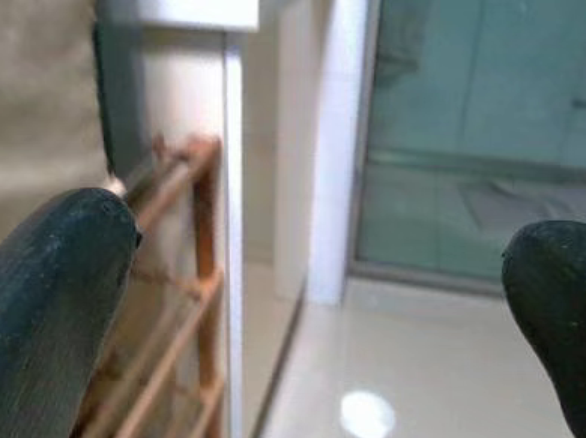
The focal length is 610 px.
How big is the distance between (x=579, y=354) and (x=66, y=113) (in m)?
0.353

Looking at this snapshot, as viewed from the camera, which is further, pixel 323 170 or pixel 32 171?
pixel 323 170

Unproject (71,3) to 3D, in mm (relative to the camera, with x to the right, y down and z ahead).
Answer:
(-137, -133, 362)

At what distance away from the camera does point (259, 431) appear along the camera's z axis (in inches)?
40.88

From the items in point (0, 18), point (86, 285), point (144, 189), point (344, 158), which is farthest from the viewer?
point (344, 158)

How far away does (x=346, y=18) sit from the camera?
3.372 feet

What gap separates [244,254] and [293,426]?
44.2 cm

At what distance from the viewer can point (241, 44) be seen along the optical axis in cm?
62.1

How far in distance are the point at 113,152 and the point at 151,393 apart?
263 millimetres

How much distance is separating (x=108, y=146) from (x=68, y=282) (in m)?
0.384

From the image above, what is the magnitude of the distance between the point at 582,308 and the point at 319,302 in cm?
122.9

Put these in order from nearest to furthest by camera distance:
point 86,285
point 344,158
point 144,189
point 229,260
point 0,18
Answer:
point 86,285 < point 0,18 < point 144,189 < point 229,260 < point 344,158

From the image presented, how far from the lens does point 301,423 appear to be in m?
1.071

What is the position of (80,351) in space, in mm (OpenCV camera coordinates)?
(-28, 17, 79)

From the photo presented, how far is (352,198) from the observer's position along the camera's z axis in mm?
1186

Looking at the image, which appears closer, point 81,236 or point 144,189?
point 81,236

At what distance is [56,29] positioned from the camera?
0.350m

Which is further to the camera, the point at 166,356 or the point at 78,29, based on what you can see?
the point at 166,356

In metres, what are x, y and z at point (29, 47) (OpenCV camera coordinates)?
(-0.147, -0.096, 0.328)

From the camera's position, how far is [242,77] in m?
0.643

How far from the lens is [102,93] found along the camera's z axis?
0.416 m

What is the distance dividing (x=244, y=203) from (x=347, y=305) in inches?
26.45

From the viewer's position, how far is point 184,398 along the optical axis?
2.481 feet
